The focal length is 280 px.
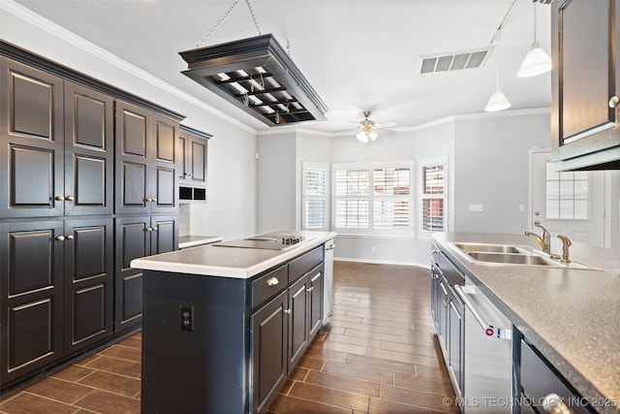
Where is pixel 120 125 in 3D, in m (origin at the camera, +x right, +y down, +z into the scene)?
(-1.72, -0.74, 2.55)

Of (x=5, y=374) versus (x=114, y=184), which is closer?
(x=5, y=374)

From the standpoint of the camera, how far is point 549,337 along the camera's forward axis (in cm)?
71

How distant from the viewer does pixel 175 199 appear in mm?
3203

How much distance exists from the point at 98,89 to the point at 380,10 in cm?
244

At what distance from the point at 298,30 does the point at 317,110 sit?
3.64ft

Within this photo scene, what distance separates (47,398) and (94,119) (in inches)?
80.4

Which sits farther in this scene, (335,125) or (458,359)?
(335,125)

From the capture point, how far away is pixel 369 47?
2875mm

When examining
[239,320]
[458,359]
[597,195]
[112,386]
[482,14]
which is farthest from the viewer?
[597,195]

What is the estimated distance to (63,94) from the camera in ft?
6.91

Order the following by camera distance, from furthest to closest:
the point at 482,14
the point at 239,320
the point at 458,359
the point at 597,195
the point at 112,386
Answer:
1. the point at 597,195
2. the point at 482,14
3. the point at 112,386
4. the point at 458,359
5. the point at 239,320

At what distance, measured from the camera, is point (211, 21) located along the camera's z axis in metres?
2.46

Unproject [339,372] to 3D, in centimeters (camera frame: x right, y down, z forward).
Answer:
(23, 128, 217)

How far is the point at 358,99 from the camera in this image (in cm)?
431

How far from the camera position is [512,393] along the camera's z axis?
99 cm

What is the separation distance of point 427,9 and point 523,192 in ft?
12.7

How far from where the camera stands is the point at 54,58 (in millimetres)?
2490

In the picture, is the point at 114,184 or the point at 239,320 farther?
the point at 114,184

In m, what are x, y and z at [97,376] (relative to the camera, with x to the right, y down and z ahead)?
(-1.57, 1.25, 2.07)

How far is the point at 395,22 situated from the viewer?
2488mm

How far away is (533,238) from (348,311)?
82.1 inches

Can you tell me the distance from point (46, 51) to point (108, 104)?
2.23ft
